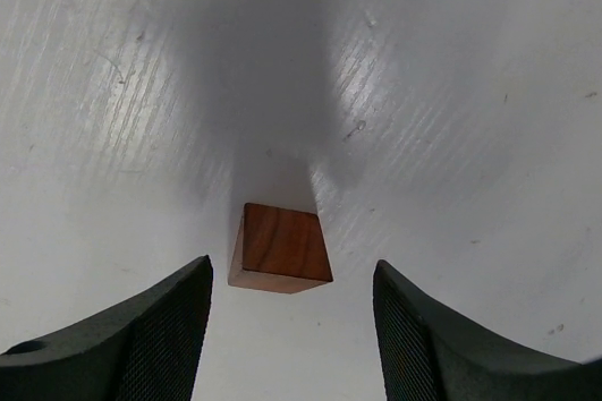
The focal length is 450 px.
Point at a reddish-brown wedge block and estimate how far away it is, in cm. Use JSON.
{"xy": [280, 252], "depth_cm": 15.3}
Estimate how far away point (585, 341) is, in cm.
23.9
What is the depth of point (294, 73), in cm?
14.6
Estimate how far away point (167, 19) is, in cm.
13.3
